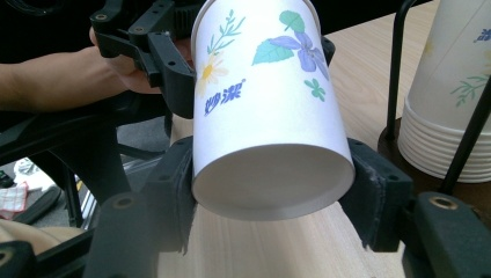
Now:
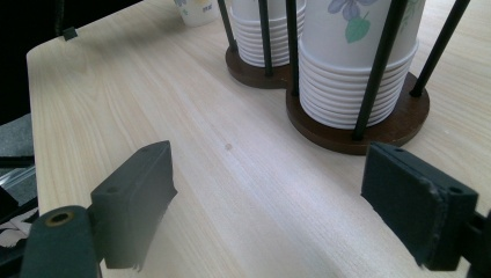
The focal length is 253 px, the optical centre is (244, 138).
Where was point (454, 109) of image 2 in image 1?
out of view
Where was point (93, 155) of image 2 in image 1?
[213, 223]
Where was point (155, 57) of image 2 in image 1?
hidden
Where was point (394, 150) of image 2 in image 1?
on the gripper
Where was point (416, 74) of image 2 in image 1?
out of view
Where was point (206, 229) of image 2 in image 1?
out of view
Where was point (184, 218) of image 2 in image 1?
out of view
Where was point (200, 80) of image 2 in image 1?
hidden
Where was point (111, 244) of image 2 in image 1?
on the gripper
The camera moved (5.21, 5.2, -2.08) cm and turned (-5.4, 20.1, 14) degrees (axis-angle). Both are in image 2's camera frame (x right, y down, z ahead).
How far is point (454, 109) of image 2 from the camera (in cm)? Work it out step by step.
Match in image 1: out of view, so can't triangulate
Estimated depth ≈ 19.1 cm
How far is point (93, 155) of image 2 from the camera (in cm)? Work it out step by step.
Match in image 1: (213, 223)
Lens distortion: small
With the camera's turn undone = (213, 223) rotated by (5.4, -20.1, -14) degrees = (139, 221)
Parallax in y = 221 - 155 = 66 px
Pixels from centre = 221 - 138 = 83 px
Depth = (focal length * move down - pixels from centre * move ahead) / parallax = (253 * 5.2 - 83 * (-2.08)) / 66 = (1315.6 - (-172.64)) / 66 = 1488.24 / 66 = 22.5 cm
